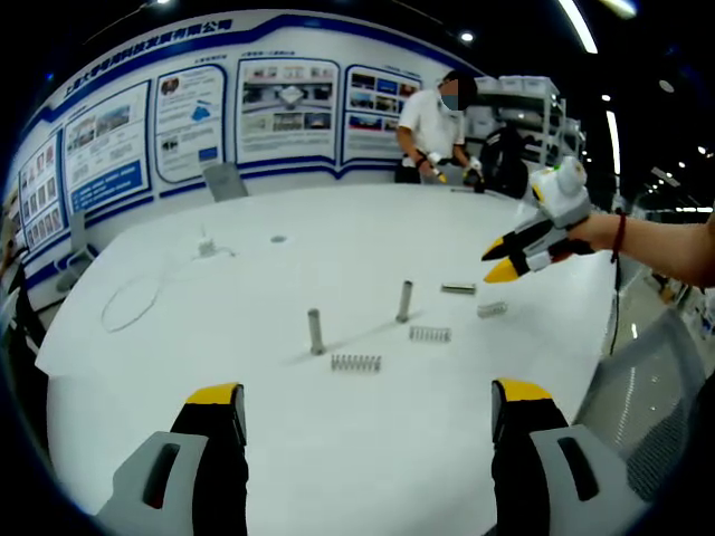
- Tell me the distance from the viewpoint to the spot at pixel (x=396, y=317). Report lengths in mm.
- Depth: 311 mm.
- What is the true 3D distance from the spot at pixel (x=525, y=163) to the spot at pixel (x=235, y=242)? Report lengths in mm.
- My estimate is 2601 mm.
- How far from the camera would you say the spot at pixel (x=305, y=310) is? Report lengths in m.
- About 0.316 m.
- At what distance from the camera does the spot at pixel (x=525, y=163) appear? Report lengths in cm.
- 182.7 cm, roughly.
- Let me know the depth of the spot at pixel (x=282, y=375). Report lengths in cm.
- Its depth is about 22.3 cm.
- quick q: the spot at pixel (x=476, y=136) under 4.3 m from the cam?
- yes
